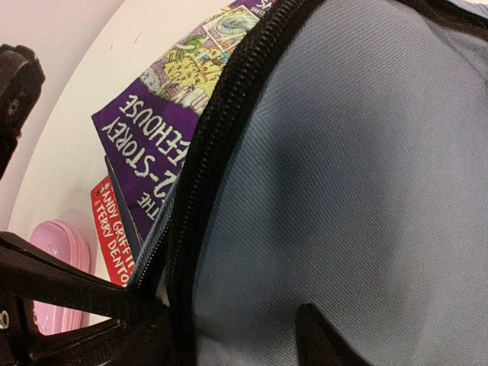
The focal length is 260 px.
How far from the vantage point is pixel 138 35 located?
33.3 centimetres

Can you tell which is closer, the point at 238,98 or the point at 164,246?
the point at 238,98

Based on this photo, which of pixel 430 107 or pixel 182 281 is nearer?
pixel 182 281

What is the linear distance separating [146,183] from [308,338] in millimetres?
123

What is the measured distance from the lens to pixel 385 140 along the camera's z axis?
9.4 centimetres

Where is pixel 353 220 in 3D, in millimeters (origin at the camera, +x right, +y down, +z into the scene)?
(42, 14, 90)

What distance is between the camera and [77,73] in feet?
1.234

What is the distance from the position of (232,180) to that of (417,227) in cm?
8.8

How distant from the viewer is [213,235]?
79 mm

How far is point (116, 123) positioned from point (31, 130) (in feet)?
1.090

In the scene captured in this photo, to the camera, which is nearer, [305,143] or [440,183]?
[305,143]

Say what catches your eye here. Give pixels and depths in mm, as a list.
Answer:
- fabric (343, 168): 86 mm

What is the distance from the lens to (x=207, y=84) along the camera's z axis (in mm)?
163

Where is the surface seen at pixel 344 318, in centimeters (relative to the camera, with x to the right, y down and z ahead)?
(4.2, 5.4, 9.0)

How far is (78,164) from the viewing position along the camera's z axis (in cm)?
28.1

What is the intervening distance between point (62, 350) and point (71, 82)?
1.455 ft

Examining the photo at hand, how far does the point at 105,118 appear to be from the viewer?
0.616 feet

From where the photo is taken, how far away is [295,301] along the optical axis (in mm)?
87
